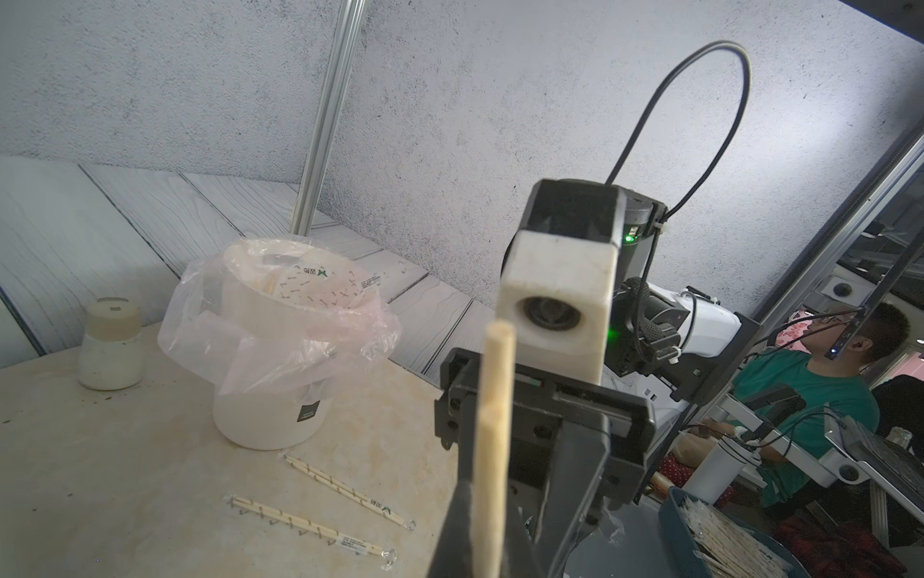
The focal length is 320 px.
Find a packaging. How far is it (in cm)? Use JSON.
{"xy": [280, 321], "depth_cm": 37.2}
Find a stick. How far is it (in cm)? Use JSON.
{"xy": [319, 476], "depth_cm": 47.0}
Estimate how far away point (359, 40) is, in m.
0.688
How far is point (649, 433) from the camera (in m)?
0.140
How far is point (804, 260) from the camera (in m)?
0.612
